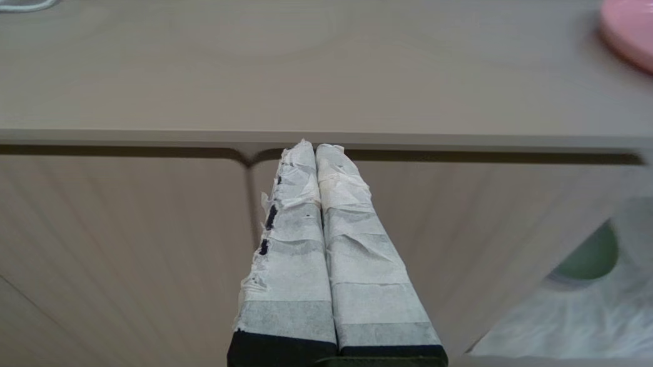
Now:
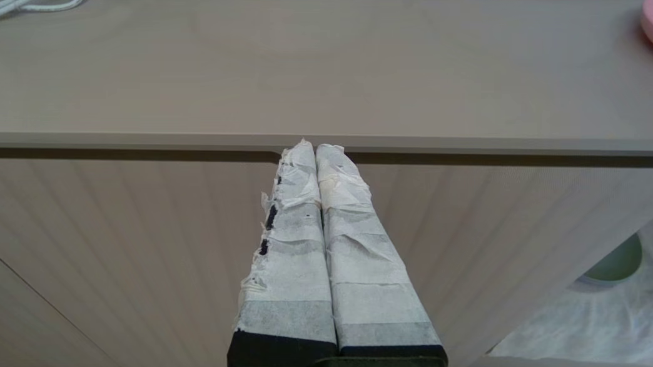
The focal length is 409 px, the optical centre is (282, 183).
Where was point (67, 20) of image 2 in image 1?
[40, 20]
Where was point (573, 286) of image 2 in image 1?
[547, 284]
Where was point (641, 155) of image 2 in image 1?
[594, 153]
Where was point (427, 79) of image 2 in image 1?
[388, 78]
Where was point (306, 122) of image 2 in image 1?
[265, 120]
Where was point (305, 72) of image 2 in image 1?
[269, 72]
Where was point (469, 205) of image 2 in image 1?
[431, 202]
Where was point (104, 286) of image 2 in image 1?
[82, 283]
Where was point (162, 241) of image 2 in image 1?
[134, 237]
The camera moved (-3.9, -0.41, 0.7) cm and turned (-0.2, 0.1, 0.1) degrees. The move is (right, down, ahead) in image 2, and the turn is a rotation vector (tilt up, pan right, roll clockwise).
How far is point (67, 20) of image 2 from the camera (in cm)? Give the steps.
In image 1: (40, 20)
Lens distortion: small
Corrected for the turn = (40, 20) rotated by (0.2, -0.1, -0.1) degrees = (38, 19)
Shift in x = 38 - 67 = -29 px
Pixels from centre = 38 - 282 = -244 px
Depth = (focal length * move right - pixels from centre * move ahead) / shift = (409 * (-3.9) - (-244) * 0.7) / (-29) = (-1595.1 - (-170.8)) / (-29) = -1424.3 / (-29) = 49.1 cm
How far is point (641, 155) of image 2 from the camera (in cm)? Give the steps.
In image 1: (594, 153)
Lens distortion: small
Corrected for the turn = (594, 153) rotated by (0.2, -0.1, -0.1) degrees = (593, 151)
Shift in x = 593 - 641 = -48 px
Pixels from centre = 593 - 282 = 311 px
Depth = (focal length * move right - pixels from centre * move ahead) / shift = (409 * (-3.9) - 311 * 0.7) / (-48) = (-1595.1 - 217.7) / (-48) = -1812.8 / (-48) = 37.8 cm
